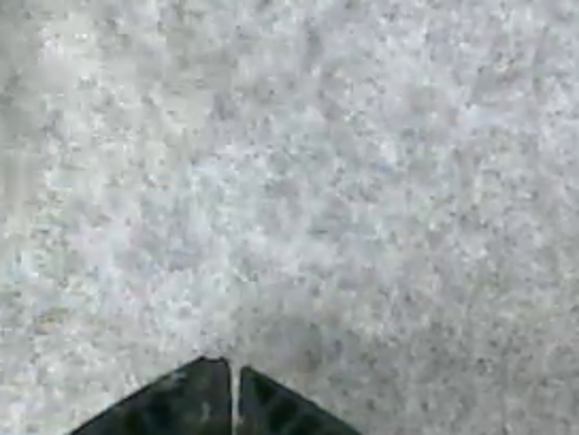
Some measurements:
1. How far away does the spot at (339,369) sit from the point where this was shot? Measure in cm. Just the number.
13.7
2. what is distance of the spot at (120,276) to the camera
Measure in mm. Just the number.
138
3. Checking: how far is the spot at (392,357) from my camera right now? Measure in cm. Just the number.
13.7
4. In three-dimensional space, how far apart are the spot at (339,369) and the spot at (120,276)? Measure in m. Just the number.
0.034
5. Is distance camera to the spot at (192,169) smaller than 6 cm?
no
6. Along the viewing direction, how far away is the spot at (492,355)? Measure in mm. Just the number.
137
